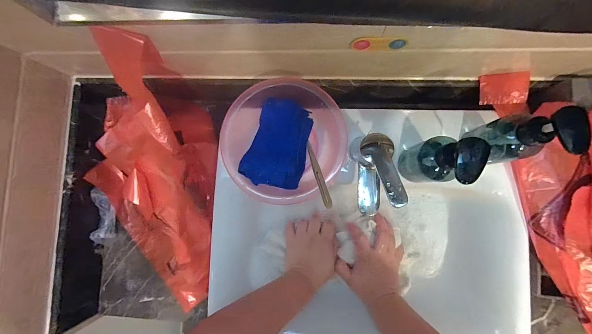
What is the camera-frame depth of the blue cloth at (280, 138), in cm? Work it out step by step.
Edges: (290, 99), (256, 185)
True span parallel to the image plane ≈ 15.5 cm
Apparent span = √((290 - 256)² + (185 - 99)²) = 92 px
Focal length ≈ 260 px
Distance = focal length · true span / apparent span = 260 · 15.5 / 92 = 43.8 cm
